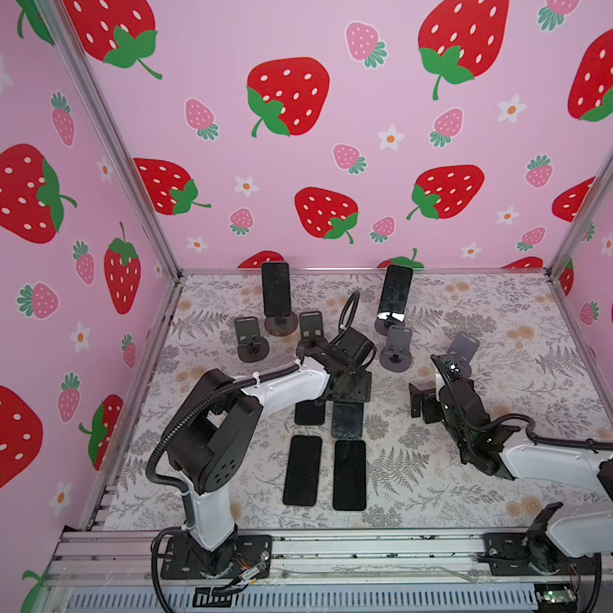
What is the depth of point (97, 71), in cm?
82.8
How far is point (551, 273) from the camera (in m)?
1.26
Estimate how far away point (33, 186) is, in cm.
71.1
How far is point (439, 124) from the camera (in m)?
0.93
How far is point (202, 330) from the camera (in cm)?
110.2
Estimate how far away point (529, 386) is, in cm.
98.6
